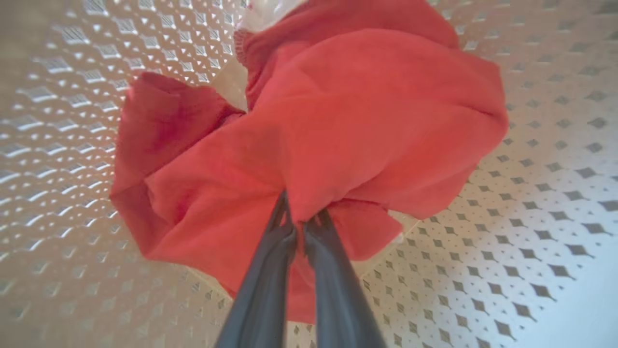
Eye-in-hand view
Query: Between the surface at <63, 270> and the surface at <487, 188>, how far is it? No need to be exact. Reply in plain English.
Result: The 3D distance between the surface at <487, 188> and the surface at <63, 270> comes to 27 cm.
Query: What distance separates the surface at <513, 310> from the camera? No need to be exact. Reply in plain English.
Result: The surface at <513, 310> is at a depth of 11 cm.
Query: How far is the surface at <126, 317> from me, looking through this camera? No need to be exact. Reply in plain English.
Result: The distance from the camera to the surface at <126, 317> is 15 cm.
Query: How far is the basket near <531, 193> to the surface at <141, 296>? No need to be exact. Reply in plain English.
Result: The distance of the basket near <531, 193> from the surface at <141, 296> is about 26 cm.
